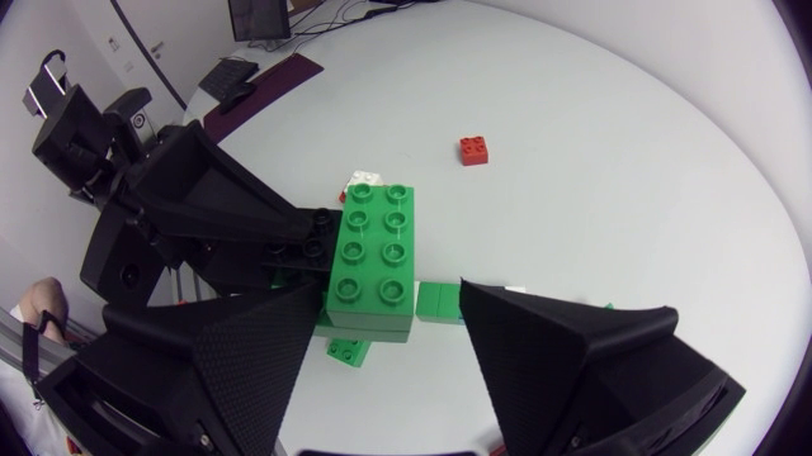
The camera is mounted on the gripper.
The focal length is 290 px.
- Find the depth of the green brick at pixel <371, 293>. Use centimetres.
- Estimated at 10.1cm.
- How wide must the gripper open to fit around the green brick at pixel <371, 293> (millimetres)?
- My estimate is 29mm.
